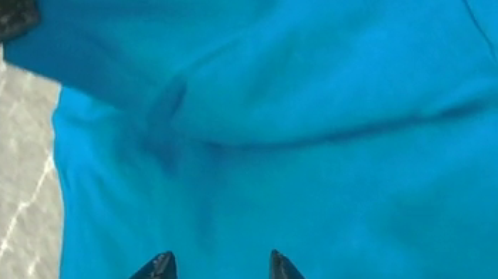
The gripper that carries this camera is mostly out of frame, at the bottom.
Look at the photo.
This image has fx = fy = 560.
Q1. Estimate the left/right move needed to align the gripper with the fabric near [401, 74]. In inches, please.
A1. 2.0 to the right

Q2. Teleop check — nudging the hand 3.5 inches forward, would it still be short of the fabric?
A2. nope

